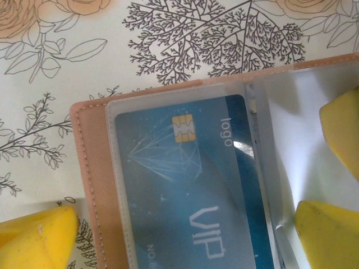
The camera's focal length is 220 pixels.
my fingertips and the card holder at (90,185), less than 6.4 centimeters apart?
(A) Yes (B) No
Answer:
(A) Yes
